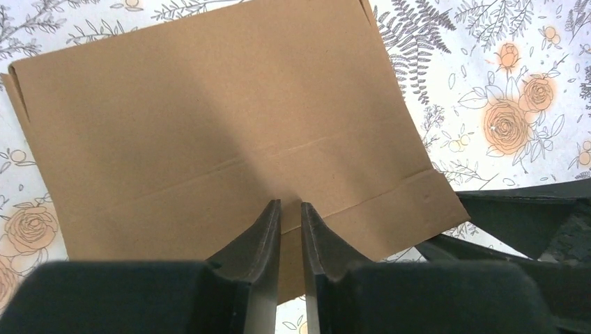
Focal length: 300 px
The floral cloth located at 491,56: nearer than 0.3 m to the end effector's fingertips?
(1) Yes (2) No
(1)
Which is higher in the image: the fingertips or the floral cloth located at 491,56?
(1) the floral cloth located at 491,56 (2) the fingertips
(1)
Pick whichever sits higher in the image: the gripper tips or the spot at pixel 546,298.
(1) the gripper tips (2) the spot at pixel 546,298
(1)
